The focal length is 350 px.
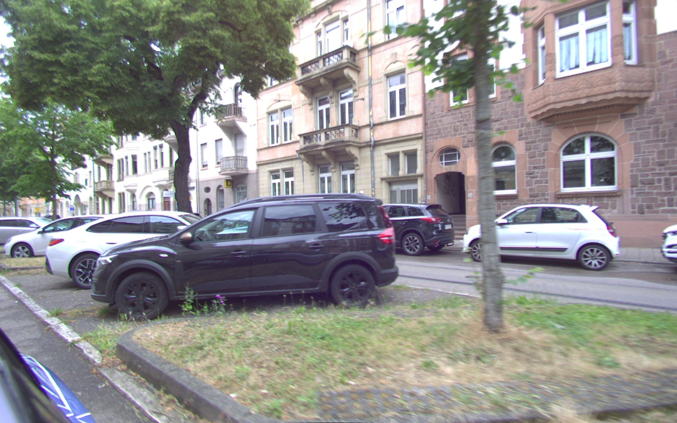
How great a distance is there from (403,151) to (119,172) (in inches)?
1485

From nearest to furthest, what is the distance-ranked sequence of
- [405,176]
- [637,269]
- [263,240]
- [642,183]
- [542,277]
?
[263,240] → [542,277] → [637,269] → [642,183] → [405,176]

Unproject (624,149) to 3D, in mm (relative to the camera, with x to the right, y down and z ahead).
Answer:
(12978, -2629, 15654)

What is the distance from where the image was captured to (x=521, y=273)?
7815 mm

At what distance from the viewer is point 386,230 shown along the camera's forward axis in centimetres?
507

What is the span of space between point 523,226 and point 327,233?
6.27m

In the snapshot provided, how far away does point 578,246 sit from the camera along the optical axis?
8163 mm

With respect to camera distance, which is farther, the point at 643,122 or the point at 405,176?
the point at 405,176

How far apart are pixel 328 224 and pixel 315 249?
1.31ft

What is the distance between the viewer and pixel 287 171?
21774 millimetres

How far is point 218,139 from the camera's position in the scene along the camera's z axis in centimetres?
2658

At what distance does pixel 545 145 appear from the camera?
41.0 ft

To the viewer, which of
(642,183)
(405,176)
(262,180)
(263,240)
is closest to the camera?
(263,240)

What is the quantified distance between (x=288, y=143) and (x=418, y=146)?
342 inches

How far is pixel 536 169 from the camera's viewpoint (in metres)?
12.7

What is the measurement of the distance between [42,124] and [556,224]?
689 inches

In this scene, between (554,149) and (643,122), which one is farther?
(554,149)

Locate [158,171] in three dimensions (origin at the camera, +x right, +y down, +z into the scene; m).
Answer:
(-15.79, -3.40, 31.80)

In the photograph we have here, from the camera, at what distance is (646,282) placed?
6572 millimetres

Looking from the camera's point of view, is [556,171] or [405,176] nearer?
[556,171]

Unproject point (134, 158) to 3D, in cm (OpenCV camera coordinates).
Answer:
(-2074, -524, 3677)

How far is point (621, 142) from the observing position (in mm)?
15753

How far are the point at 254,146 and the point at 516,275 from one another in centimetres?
1921
